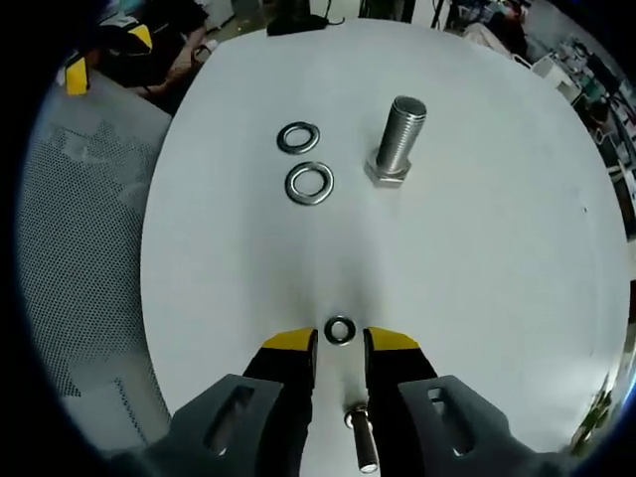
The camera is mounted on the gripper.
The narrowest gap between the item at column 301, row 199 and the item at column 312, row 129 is 1 centimeter.
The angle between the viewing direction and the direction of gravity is 15°.
